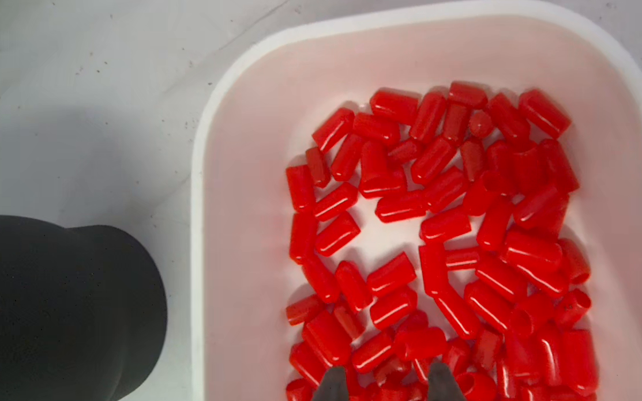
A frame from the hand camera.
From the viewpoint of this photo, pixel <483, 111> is 166 mm away.
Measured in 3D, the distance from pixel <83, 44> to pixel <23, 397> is 195 mm.
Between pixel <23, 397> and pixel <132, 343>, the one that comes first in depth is pixel <23, 397>.
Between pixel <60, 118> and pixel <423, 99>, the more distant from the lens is pixel <60, 118>.
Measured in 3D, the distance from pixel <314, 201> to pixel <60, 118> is 188 mm.
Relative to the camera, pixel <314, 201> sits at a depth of 205 mm.
